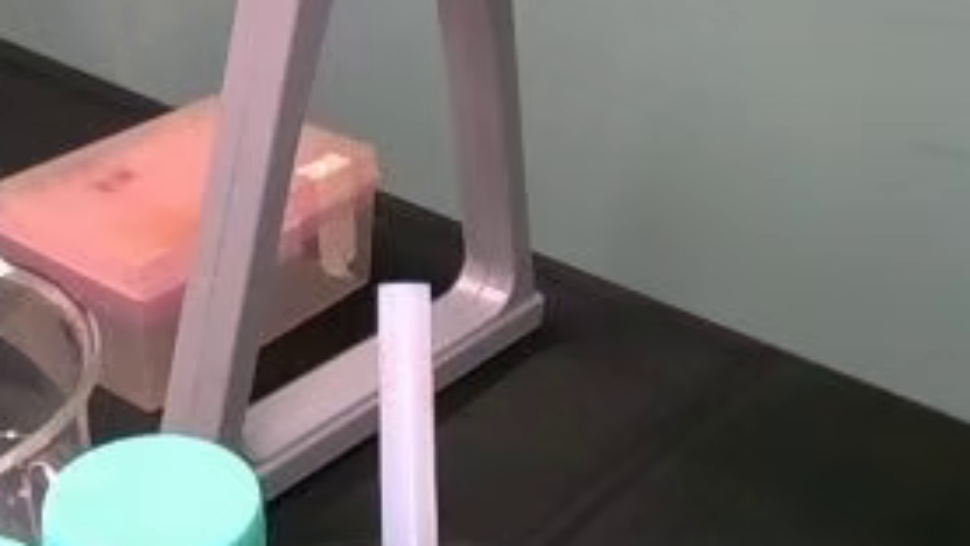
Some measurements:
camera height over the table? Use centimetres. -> 26.4
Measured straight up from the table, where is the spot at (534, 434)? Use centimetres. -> 0.0
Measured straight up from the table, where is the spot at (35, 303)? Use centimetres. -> 11.6
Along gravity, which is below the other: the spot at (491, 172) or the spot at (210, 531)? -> spot at (491, 172)
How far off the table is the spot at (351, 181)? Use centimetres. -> 4.5
